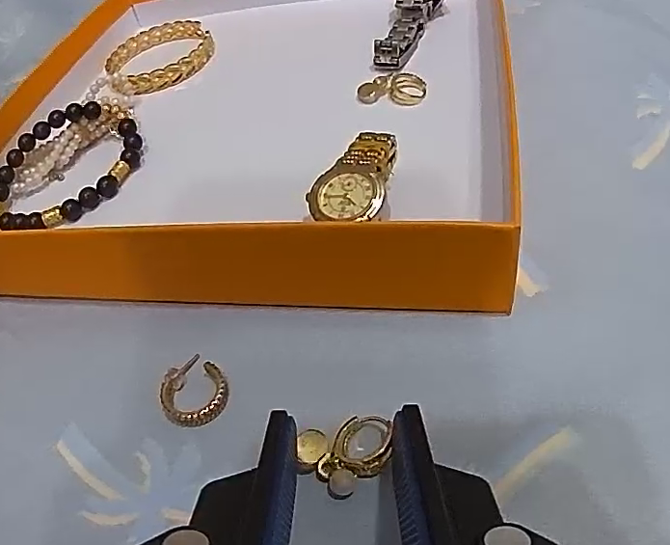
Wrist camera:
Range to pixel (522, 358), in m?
Somewhere near 0.139 m.
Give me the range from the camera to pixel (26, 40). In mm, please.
Looks like 358 mm.
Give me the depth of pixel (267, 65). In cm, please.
I'd say 25.7 cm.
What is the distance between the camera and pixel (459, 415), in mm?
About 133 mm.
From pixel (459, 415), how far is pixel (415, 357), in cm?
It's about 2.0 cm.
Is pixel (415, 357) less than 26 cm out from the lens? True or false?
true
